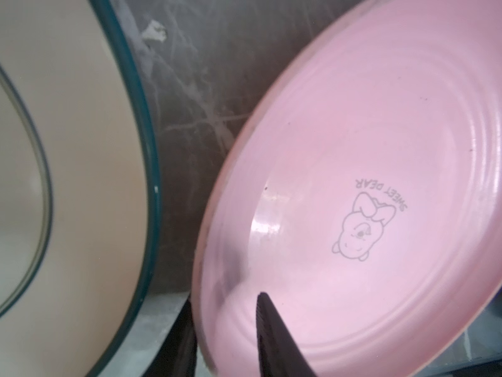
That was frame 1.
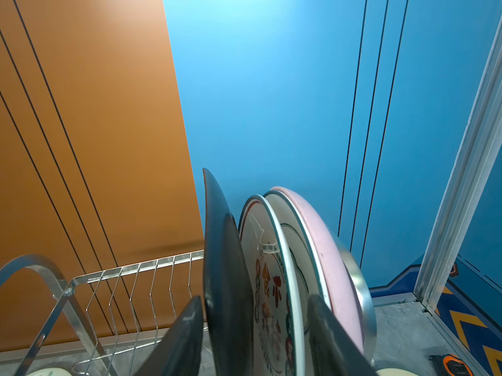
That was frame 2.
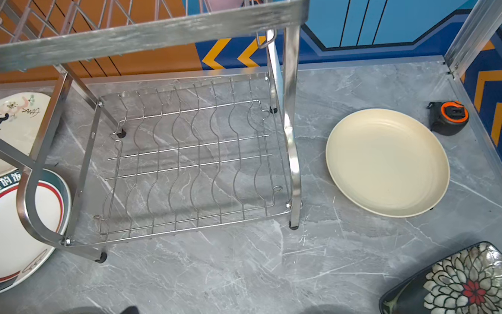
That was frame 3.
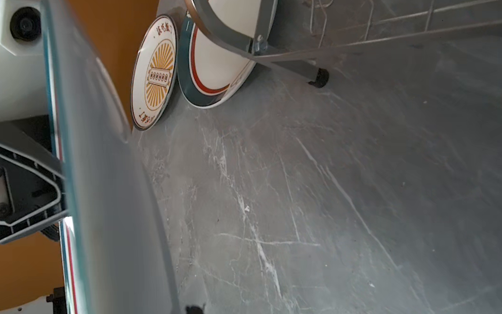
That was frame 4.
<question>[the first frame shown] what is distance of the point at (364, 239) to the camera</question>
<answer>About 0.129 m.</answer>
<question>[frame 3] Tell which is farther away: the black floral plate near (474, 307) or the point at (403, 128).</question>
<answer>The point at (403, 128), it's more distant.</answer>
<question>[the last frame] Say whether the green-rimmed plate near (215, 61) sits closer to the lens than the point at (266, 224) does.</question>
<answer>No.</answer>
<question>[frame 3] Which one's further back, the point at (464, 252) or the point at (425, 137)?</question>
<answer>That would be the point at (425, 137).</answer>
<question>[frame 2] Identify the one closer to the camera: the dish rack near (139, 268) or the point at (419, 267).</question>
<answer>The dish rack near (139, 268) is closest.</answer>
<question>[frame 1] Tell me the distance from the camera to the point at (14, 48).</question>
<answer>Roughly 0.055 m.</answer>
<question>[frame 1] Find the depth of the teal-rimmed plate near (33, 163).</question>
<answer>Depth: 0.065 m.</answer>
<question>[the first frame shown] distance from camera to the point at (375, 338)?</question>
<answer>The camera is 0.157 m from the point at (375, 338).</answer>
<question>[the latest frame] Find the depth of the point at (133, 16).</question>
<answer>Looks like 0.656 m.</answer>
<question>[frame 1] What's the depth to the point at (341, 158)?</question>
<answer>I'd say 0.105 m.</answer>
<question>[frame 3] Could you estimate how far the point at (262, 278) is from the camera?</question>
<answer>About 0.361 m.</answer>
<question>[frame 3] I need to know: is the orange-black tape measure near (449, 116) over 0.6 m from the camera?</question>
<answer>No.</answer>
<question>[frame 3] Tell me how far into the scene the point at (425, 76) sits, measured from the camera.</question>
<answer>Looks like 0.522 m.</answer>
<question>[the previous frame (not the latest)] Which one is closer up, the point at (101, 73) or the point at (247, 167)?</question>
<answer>The point at (247, 167) is the nearer one.</answer>
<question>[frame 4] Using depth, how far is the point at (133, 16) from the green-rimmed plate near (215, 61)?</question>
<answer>It comes to 0.351 m.</answer>
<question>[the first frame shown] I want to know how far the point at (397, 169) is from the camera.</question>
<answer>The point at (397, 169) sits about 0.121 m away.</answer>
